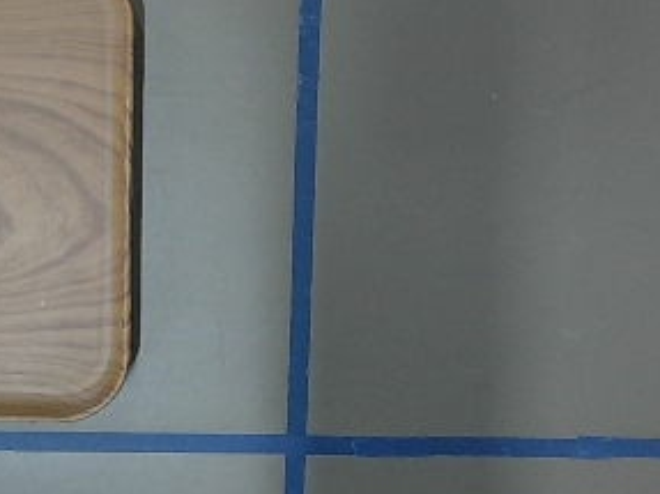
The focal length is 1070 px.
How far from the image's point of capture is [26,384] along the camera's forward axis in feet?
1.689

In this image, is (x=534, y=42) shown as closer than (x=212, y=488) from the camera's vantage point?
Yes

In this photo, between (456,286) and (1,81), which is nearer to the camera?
(1,81)

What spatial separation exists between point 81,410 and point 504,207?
0.744ft

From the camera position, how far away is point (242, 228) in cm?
51.0

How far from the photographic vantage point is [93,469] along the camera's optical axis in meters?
0.529

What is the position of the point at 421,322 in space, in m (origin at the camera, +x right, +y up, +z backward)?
(0.044, -0.036, -0.528)

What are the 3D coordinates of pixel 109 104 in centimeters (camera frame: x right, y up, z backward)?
(-10.3, 6.7, -49.0)

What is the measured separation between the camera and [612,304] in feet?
1.752

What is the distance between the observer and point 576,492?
1.815ft

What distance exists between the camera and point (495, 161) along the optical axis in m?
0.514

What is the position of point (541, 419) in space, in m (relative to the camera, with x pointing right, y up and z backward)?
(0.104, -0.084, -0.544)

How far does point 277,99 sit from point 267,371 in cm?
13.3

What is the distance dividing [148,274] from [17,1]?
14.3 cm

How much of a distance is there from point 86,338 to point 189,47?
0.149m

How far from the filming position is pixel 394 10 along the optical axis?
494 millimetres

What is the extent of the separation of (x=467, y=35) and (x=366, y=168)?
78 mm

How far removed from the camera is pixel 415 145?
50.9cm

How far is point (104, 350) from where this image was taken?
0.514 meters

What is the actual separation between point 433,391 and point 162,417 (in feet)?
0.439

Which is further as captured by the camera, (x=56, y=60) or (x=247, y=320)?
(x=247, y=320)
